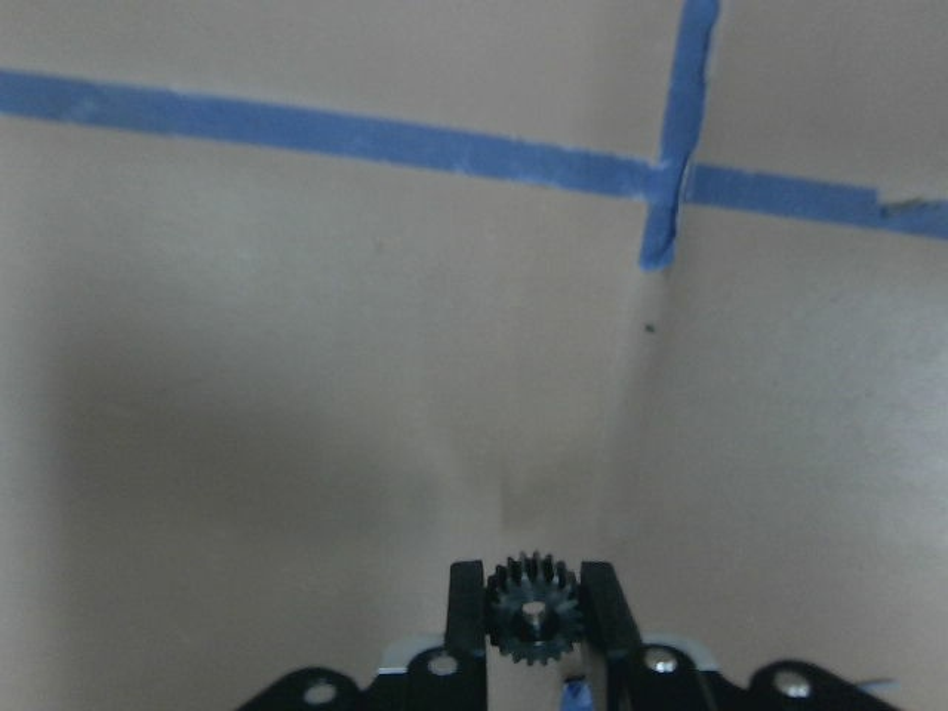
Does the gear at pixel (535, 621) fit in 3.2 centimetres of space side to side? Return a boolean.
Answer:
True
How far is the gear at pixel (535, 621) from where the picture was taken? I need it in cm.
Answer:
I'd estimate 13.8 centimetres.
